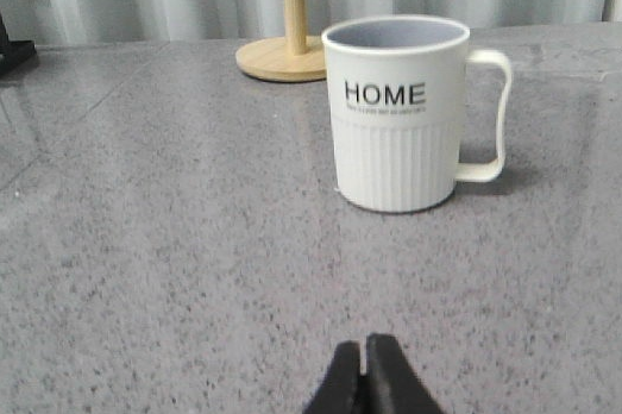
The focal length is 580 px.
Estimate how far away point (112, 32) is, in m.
0.77
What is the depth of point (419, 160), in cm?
33.5
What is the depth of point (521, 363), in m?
0.25
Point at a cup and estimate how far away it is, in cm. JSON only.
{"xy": [396, 68], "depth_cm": 30.4}
